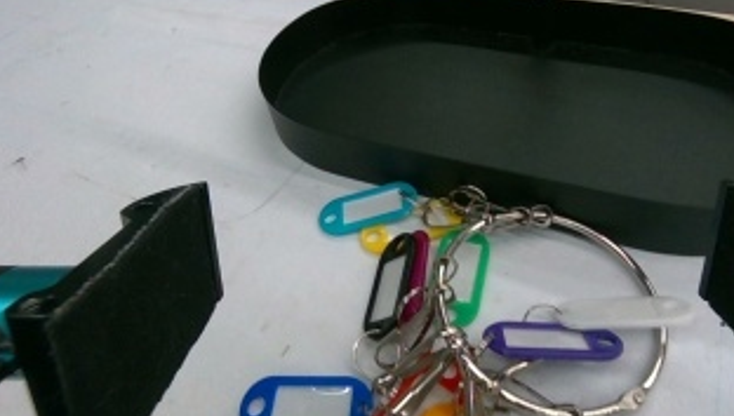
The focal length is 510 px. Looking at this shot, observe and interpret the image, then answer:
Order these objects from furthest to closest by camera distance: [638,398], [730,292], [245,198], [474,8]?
[474,8], [245,198], [638,398], [730,292]

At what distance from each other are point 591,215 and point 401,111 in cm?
12.8

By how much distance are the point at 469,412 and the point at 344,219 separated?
106 mm

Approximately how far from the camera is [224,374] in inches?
7.95

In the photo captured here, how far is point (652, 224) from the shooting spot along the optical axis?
19.7 cm

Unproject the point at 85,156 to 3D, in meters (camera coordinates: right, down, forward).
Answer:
(-0.164, -0.031, 0.309)

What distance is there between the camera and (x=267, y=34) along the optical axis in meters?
0.38

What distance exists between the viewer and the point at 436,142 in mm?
272

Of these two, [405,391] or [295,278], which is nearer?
[405,391]

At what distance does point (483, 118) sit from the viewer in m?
0.28

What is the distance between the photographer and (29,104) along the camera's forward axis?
1.178 ft

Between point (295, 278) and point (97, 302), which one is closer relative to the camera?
point (97, 302)

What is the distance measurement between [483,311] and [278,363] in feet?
0.27

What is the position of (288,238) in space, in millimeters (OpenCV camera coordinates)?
(-36, 14, 243)

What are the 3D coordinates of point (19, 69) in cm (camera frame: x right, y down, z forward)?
(-26.1, -10.5, 39.8)

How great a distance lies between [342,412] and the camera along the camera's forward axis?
18.4cm

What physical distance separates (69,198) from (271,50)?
138 millimetres

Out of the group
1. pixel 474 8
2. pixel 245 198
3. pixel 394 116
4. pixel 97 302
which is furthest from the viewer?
pixel 474 8

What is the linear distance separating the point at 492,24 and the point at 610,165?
0.14 m

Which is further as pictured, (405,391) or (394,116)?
(394,116)

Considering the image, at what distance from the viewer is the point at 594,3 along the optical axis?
29.0 centimetres

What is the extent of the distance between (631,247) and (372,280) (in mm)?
112

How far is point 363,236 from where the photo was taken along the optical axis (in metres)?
0.24
